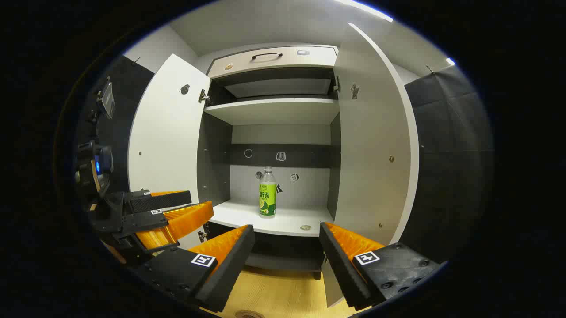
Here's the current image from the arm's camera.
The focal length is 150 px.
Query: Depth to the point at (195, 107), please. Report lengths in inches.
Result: It's roughly 15.2in from the lens.
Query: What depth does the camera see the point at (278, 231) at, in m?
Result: I'd estimate 0.375m.
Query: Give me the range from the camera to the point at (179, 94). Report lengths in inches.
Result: It's roughly 11.6in from the lens.
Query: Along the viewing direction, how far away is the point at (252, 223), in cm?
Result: The camera is 41.3cm from the point at (252, 223).
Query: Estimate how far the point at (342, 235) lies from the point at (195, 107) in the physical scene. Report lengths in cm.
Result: Roughly 54.0cm in a straight line.
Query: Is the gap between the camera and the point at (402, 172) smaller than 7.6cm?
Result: No
